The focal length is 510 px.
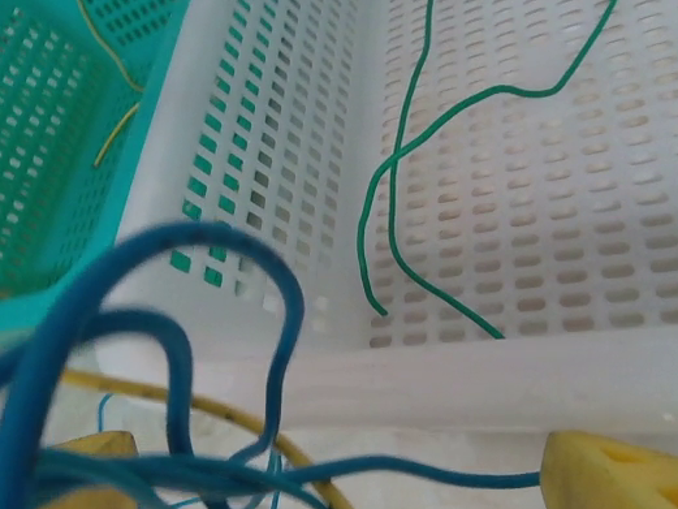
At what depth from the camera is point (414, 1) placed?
313 millimetres

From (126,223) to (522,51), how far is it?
20.4cm

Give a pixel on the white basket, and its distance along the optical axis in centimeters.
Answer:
(597, 375), 8.4 centimeters

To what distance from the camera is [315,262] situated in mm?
229

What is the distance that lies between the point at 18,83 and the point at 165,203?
32.2 centimetres

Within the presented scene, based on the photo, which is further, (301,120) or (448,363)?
(301,120)

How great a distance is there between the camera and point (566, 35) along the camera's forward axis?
0.247 meters

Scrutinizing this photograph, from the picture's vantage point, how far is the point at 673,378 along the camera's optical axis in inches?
3.10

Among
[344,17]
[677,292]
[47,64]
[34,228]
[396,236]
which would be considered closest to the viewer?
[677,292]

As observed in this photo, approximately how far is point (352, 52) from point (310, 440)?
0.689 feet

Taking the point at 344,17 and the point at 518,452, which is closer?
the point at 518,452

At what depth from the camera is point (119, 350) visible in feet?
0.469

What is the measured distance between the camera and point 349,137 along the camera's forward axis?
273 millimetres

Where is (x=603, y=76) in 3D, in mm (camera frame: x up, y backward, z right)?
(79, -227, 118)

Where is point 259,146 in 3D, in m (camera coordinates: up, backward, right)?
(0.046, -0.221, -0.034)

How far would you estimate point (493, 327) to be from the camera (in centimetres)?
19.9

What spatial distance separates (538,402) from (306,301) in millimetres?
139

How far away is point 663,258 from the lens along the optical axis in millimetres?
182

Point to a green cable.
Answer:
(461, 104)
